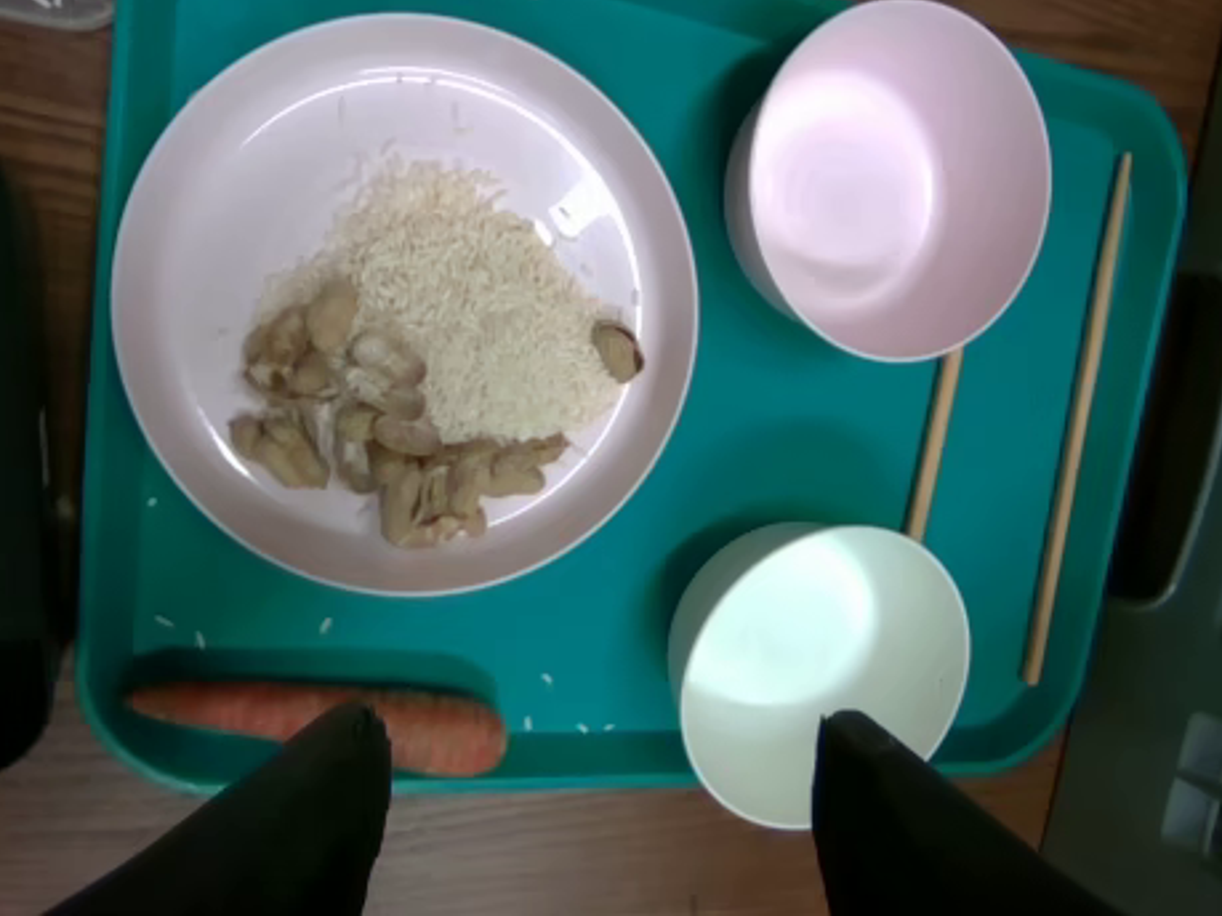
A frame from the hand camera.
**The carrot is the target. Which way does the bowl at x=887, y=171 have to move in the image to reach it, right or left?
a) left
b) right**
a

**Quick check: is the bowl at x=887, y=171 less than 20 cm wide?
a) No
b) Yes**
b

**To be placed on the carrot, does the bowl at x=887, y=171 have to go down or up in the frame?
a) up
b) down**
b

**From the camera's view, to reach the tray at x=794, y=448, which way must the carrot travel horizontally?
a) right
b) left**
a

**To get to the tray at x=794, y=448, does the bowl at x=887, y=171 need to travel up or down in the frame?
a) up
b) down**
b

